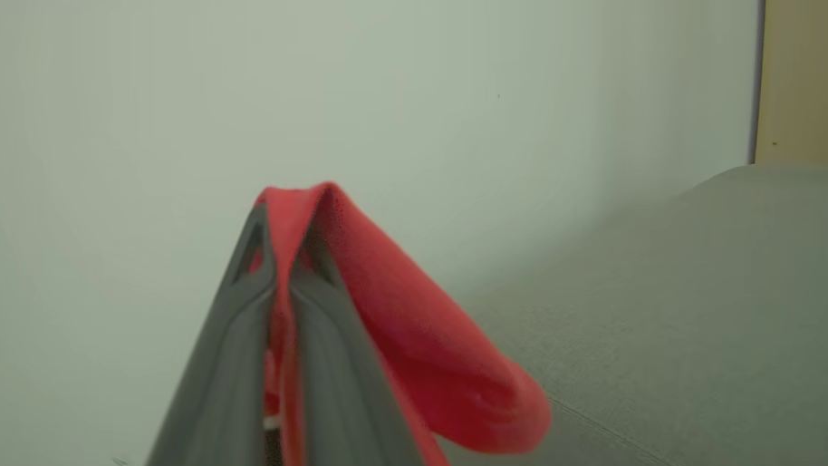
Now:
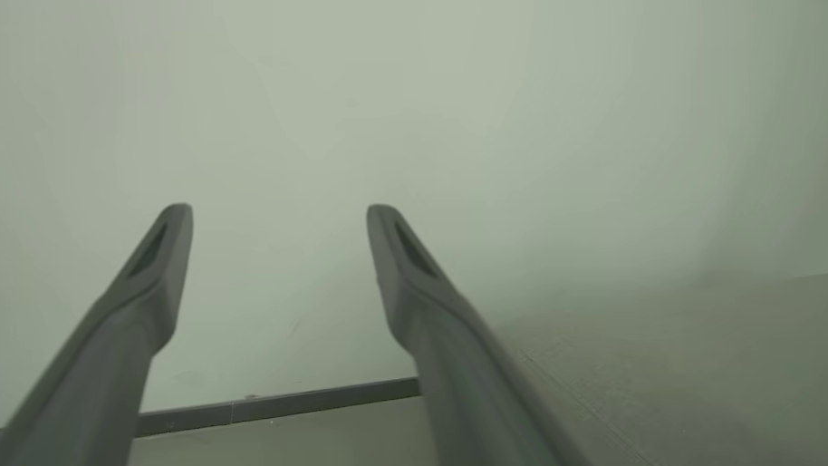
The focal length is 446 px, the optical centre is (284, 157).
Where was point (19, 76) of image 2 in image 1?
out of view
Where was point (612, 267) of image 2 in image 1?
[539, 234]
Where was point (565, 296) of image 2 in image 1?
[507, 272]
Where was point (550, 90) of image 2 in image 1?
[433, 101]
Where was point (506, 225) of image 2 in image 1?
[434, 227]
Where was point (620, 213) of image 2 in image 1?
[529, 186]
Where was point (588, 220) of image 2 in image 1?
[504, 200]
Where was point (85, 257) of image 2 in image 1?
[47, 382]
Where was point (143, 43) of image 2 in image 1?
[52, 166]
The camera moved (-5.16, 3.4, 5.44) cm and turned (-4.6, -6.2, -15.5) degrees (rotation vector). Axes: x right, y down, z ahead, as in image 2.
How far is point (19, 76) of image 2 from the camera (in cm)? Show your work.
Match in image 1: out of view, so can't triangulate
Depth ≈ 53.5 cm
